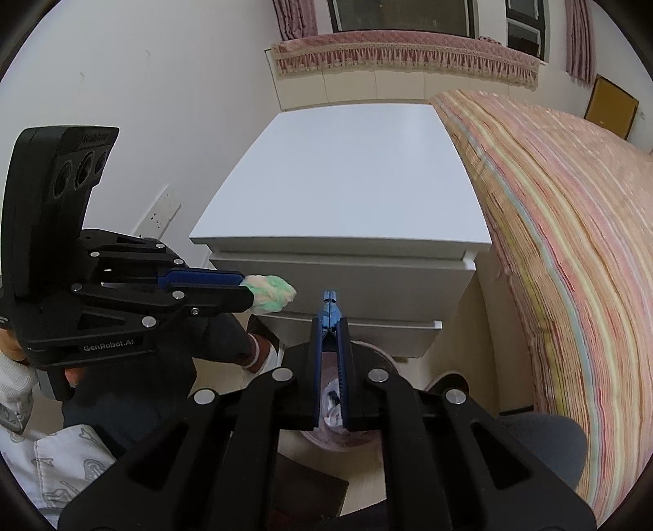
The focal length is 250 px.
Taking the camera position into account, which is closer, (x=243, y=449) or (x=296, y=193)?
(x=243, y=449)

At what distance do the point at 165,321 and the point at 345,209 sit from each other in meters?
0.210

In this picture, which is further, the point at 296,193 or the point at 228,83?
the point at 228,83

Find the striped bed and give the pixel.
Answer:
(571, 229)

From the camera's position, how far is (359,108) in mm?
444

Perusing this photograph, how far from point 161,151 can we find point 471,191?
0.809 metres

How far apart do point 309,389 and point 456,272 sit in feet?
0.790

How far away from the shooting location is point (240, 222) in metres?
0.283

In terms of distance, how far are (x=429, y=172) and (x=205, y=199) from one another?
82.8 cm

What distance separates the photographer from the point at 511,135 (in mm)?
473

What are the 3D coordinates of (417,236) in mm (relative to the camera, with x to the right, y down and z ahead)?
(87, -28, 227)

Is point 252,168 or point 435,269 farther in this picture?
point 252,168

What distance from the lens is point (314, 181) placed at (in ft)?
0.995

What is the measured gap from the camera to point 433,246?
232 millimetres

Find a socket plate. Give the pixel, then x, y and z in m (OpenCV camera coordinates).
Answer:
(161, 210), at (-0.494, -0.167, 0.629)

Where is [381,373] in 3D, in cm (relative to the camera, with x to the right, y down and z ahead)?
(1.9, 3.6, 7.9)

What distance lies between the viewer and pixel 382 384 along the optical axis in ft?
0.240

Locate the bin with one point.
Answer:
(330, 374)

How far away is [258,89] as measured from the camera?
1.197 meters

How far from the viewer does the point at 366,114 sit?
1.361ft
